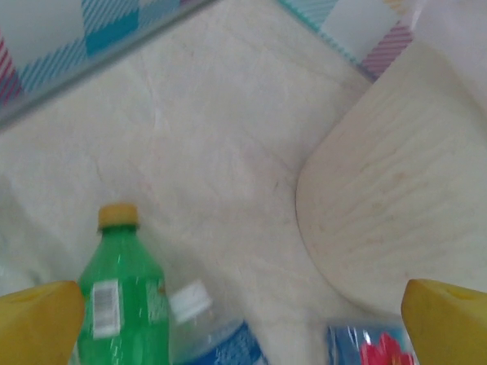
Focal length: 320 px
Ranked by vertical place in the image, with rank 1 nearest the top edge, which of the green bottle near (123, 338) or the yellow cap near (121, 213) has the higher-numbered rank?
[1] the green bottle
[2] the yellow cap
1
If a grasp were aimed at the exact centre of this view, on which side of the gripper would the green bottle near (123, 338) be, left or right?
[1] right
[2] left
2
